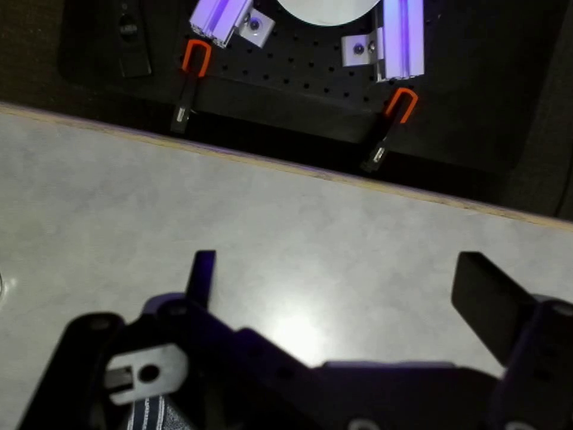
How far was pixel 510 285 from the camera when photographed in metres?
0.136

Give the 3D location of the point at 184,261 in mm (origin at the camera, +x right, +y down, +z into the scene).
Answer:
(-129, 59, 543)

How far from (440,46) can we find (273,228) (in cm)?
29.4

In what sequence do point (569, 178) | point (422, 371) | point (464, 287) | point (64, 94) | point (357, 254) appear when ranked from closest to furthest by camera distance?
point (422, 371) → point (464, 287) → point (357, 254) → point (64, 94) → point (569, 178)

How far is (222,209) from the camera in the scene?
0.535 m

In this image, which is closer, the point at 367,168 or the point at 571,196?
the point at 367,168

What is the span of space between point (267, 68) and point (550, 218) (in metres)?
0.416

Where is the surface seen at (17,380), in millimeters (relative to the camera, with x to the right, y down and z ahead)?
(-352, 216, 550)

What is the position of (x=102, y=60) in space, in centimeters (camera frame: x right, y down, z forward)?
(-21.9, -18.5, 51.1)

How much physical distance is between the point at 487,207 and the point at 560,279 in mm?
150

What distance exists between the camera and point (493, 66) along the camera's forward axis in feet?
1.783

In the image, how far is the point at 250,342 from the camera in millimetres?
94

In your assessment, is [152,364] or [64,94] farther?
[64,94]

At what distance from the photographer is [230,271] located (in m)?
0.552

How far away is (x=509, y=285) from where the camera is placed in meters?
0.135

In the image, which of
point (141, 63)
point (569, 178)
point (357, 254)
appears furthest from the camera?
point (569, 178)

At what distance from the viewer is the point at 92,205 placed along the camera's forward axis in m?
0.518

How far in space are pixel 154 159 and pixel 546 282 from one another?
53.8 centimetres

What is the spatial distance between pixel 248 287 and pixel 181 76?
0.273 metres

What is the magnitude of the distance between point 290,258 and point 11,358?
38.3 cm

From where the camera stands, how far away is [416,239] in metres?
0.567

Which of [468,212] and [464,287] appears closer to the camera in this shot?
[464,287]

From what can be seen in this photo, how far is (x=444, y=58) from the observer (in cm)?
53.6
